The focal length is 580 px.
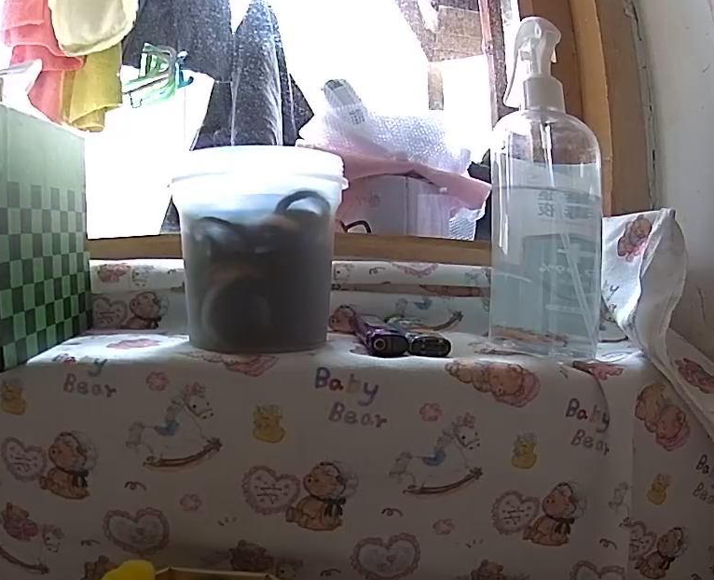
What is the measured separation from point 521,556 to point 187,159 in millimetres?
274

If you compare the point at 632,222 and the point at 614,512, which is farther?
the point at 632,222

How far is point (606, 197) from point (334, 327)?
0.232 m

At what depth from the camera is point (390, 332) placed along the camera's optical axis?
11.69 inches

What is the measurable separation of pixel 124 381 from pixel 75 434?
3.8cm

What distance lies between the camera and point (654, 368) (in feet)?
0.939

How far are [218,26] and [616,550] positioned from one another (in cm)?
79.3

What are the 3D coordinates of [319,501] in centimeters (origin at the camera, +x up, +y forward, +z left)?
(-10.3, 26.6, 1.7)

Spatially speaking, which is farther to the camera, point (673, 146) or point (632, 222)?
point (673, 146)

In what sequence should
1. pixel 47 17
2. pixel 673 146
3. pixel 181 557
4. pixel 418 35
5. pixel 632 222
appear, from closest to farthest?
pixel 181 557, pixel 632 222, pixel 673 146, pixel 47 17, pixel 418 35

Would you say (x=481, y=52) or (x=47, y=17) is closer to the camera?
(x=47, y=17)

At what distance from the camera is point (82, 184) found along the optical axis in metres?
0.330

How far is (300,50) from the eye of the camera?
77.6 centimetres

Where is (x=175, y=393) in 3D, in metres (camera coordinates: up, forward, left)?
(-0.048, 0.255, 0.085)

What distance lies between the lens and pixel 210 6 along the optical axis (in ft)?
2.483

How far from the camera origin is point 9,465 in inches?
9.68

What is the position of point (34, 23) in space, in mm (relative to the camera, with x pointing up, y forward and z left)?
(375, 602, 381)

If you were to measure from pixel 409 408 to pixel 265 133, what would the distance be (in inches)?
18.05

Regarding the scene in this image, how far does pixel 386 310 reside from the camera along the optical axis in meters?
0.375

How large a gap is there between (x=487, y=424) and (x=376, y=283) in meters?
0.140

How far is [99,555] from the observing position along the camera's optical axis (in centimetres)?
25.5

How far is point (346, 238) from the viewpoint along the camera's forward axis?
427 millimetres

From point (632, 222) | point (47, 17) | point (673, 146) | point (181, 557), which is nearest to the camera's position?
point (181, 557)
